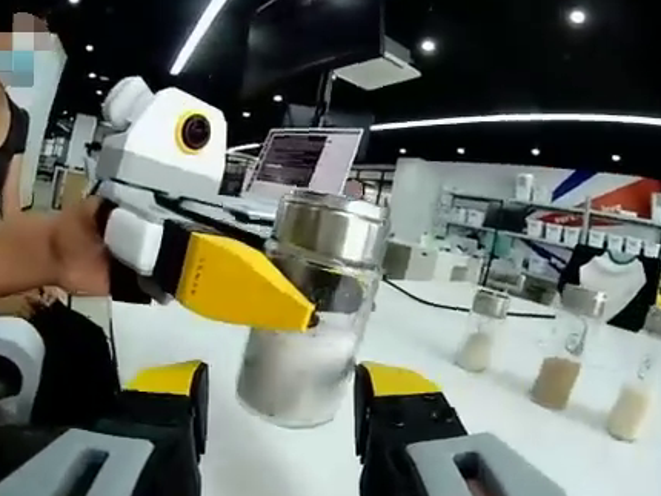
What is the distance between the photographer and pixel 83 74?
4.04 meters

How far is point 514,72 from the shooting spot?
2885mm

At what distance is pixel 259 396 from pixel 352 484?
91 millimetres

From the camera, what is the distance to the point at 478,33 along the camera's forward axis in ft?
8.01

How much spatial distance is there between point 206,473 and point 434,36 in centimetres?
364.9

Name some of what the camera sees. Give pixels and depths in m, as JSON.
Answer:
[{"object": "laptop", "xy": [308, 158], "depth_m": 0.838}]

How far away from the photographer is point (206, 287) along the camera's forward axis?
9.8cm

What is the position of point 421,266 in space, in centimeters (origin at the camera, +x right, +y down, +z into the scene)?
(102.1, 21.5, 351.9)

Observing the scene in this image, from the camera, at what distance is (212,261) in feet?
0.32

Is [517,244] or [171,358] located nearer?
[171,358]

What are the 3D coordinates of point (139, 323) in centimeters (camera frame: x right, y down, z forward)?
(-17.2, 7.4, 25.6)

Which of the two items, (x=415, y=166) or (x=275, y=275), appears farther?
(x=415, y=166)

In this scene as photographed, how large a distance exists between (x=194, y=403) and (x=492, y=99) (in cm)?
462.3

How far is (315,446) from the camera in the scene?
0.17m

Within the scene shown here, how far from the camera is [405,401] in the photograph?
0.273 ft

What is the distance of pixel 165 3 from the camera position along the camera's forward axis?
255.8 cm

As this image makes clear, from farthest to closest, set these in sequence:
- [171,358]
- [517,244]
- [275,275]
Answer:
[517,244]
[171,358]
[275,275]

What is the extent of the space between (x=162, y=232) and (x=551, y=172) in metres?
5.76
